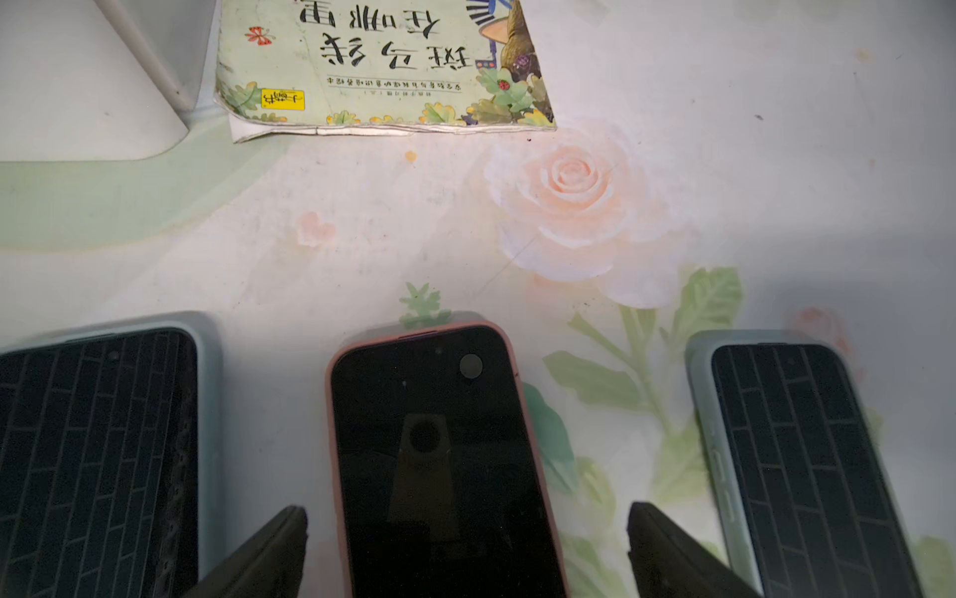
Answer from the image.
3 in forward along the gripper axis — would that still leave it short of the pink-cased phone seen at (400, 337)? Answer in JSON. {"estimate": false}
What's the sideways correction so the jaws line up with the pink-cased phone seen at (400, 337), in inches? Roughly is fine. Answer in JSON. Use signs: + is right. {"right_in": -1}
